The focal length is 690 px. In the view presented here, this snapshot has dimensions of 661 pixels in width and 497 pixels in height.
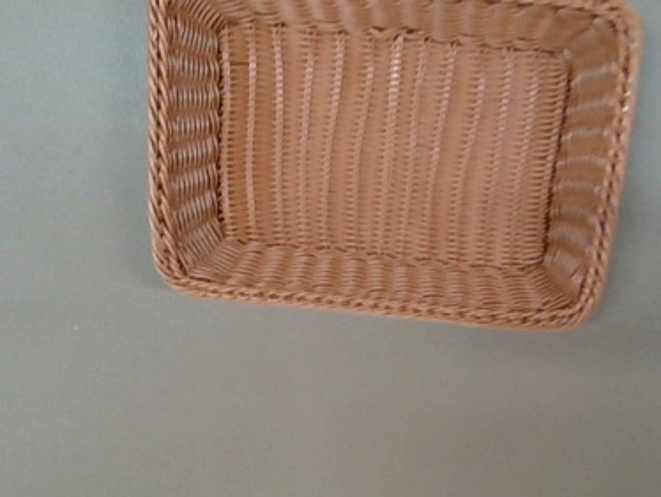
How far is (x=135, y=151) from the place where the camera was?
1.936ft

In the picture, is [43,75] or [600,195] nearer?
[600,195]

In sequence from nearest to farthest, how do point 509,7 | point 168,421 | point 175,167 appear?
point 509,7 → point 175,167 → point 168,421

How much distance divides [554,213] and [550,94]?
0.305 ft

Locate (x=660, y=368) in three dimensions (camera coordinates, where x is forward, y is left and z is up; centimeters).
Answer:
(56.9, -29.0, -10.5)

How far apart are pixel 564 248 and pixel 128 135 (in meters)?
0.366

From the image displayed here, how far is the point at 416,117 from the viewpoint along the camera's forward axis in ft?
1.814

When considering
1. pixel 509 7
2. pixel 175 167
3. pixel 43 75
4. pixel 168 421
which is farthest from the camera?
pixel 168 421

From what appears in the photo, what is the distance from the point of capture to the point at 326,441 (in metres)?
0.616

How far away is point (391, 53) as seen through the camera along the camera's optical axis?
21.51 inches

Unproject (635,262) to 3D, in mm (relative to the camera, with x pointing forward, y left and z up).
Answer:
(557, -258, -11)

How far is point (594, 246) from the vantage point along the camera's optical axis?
1.633 ft

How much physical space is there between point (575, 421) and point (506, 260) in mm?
164

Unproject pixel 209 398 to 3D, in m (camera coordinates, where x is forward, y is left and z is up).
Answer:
(0.622, 0.108, -0.136)

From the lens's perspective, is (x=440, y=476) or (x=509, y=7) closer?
(x=509, y=7)

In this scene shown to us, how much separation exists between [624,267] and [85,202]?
457 millimetres

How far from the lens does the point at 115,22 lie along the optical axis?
57.5cm

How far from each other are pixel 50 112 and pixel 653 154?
490mm

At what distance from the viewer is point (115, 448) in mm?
640

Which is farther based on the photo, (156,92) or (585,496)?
(585,496)

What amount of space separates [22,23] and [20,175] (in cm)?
11.9

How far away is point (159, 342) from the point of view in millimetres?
618

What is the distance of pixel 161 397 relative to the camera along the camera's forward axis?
62.6 cm
